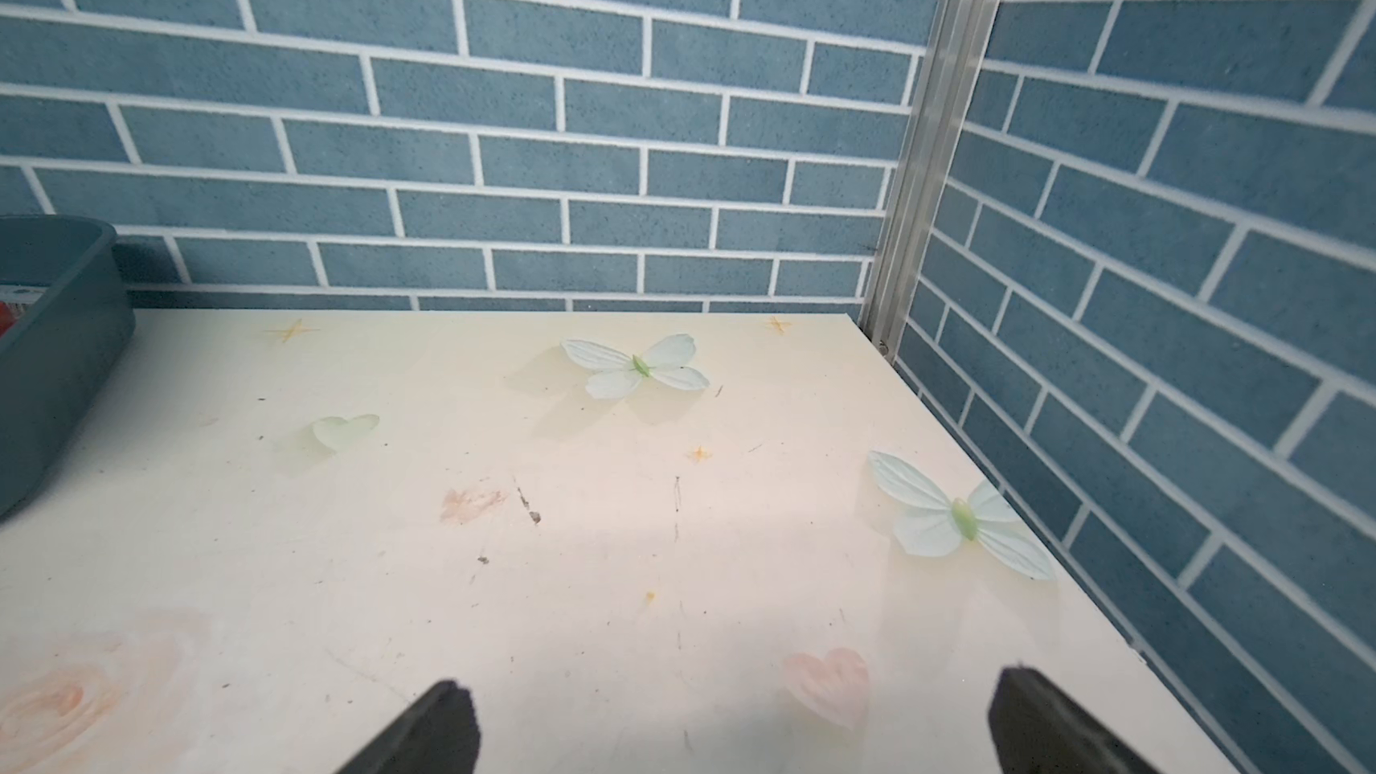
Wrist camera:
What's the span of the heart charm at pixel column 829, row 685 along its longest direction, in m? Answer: 0.035
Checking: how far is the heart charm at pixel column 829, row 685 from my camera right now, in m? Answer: 0.227
